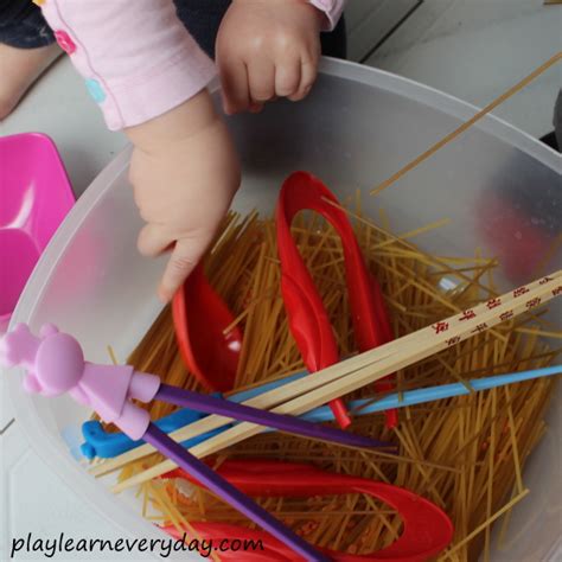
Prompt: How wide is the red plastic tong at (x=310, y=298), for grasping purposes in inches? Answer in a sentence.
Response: It's about 2 in across.

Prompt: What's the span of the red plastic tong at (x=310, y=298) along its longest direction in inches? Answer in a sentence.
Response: I'd say 6 in.

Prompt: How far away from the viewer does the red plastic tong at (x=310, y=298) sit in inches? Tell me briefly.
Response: Roughly 24 in from the viewpoint.

